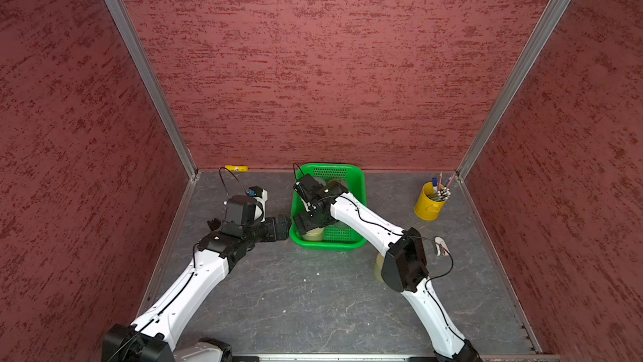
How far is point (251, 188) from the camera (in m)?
0.74
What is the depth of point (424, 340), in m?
0.81
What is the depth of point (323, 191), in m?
0.71
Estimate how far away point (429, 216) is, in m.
1.08
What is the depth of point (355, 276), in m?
0.93
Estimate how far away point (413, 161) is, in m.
1.24
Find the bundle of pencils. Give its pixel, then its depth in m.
(440, 193), 0.941 m
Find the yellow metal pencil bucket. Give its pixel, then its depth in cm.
(426, 208), 101.8 cm
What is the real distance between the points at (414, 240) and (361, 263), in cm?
38.6
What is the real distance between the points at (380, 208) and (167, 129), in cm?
87.2
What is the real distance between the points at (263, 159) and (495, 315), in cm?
100.4
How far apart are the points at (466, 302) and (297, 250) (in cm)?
56.4
